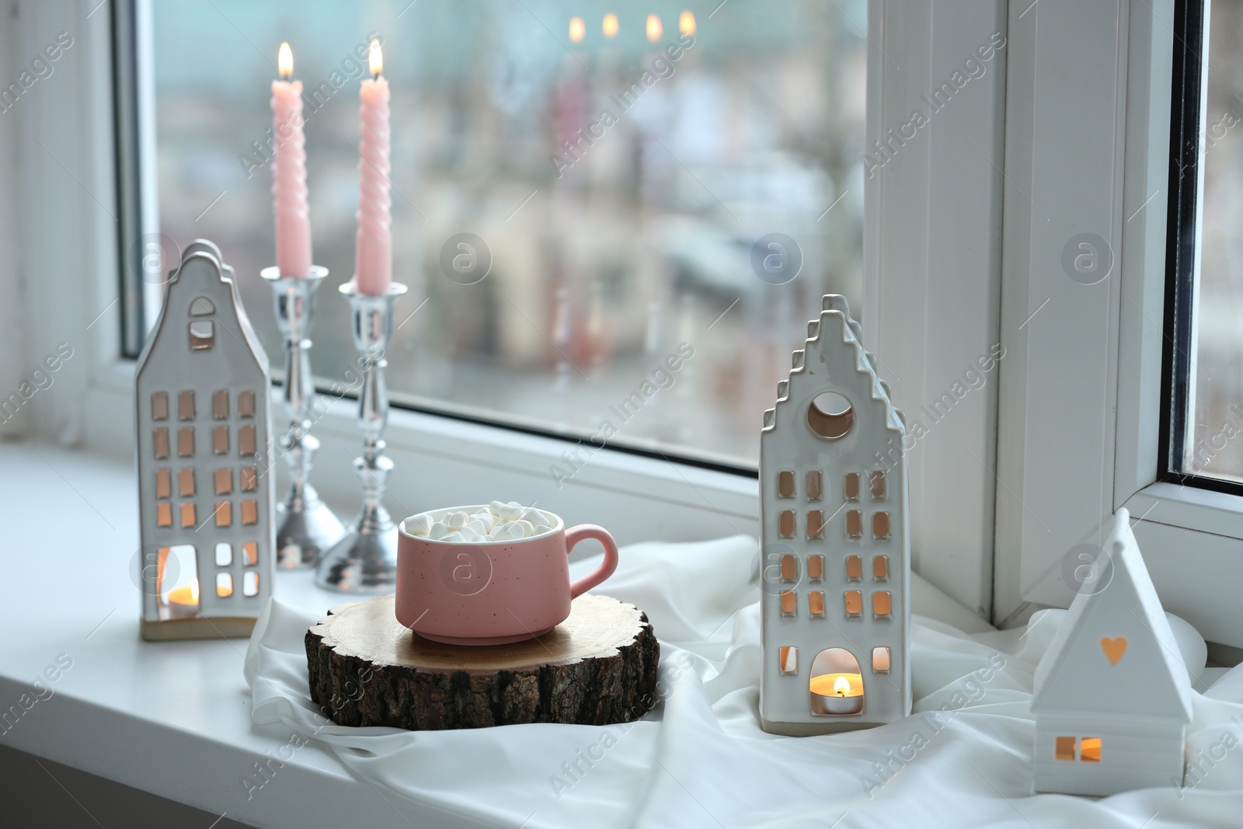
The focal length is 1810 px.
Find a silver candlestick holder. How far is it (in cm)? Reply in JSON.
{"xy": [372, 468], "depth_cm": 133.4}
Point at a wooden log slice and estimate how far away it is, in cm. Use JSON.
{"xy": [482, 675], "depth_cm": 103.3}
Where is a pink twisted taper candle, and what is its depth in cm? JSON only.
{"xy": [374, 188], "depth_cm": 126.8}
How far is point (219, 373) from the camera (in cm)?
118.7
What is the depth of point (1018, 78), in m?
1.145
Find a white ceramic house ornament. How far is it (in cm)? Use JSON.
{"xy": [834, 541], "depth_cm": 103.8}
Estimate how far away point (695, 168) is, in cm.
139.9
